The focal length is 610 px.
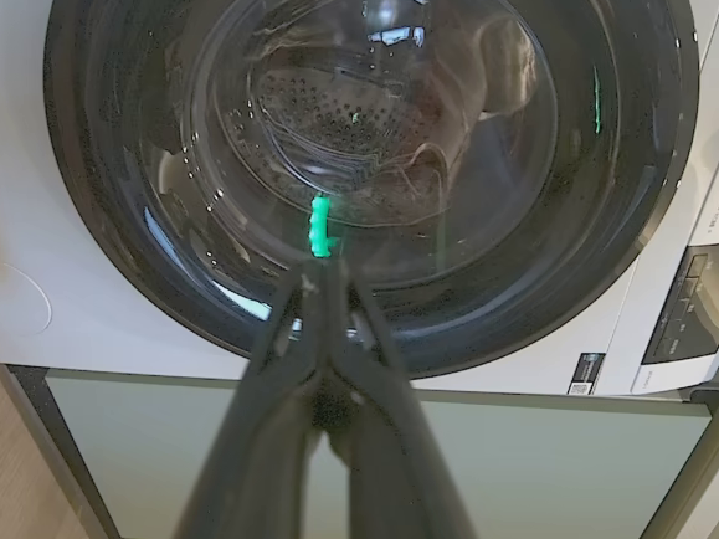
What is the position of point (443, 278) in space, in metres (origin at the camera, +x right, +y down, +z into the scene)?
(0.074, 0.007, 0.549)

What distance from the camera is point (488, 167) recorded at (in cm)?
49.7

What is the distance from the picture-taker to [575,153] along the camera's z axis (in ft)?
1.475

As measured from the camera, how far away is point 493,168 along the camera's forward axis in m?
0.496

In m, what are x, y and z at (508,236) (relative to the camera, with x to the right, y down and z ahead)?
(0.124, -0.028, 0.513)

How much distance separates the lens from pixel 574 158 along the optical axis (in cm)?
45.1

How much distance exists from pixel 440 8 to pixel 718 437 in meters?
0.574

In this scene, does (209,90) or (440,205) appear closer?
(209,90)

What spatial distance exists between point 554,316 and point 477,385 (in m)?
0.158

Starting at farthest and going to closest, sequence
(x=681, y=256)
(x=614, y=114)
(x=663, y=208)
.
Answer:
(x=681, y=256) → (x=663, y=208) → (x=614, y=114)

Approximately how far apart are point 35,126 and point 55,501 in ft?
2.250

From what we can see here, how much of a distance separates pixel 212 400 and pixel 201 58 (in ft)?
1.393

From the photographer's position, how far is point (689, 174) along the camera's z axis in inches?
18.41

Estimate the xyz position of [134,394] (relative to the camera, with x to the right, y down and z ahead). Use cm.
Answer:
(-26.9, 14.8, 74.0)

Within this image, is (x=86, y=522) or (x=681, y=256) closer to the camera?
(x=681, y=256)

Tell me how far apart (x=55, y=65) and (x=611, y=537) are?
869mm

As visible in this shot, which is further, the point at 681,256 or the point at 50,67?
the point at 681,256

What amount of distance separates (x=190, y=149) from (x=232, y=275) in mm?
119

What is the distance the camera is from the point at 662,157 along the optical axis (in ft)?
1.394

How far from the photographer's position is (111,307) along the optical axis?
62.2 cm

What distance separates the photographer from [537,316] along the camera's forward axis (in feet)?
1.753

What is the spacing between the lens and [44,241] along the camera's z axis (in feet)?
1.880

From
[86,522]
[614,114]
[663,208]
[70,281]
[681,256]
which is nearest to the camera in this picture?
[614,114]
